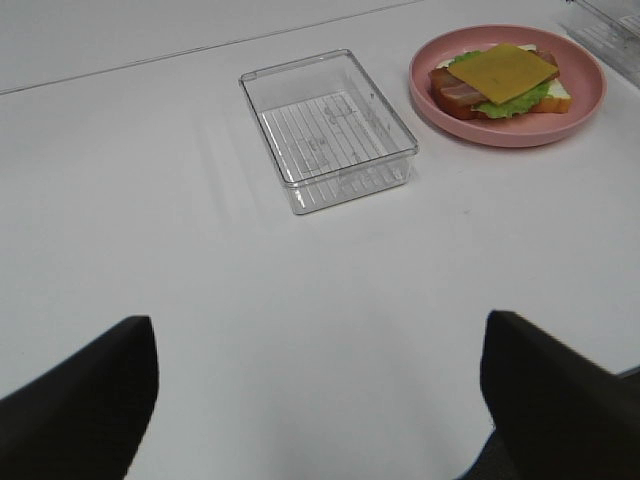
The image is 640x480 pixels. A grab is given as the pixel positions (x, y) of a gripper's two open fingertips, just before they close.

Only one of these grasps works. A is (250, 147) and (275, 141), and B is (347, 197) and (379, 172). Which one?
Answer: A

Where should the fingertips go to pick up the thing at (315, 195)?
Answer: [[348, 113], [386, 89]]

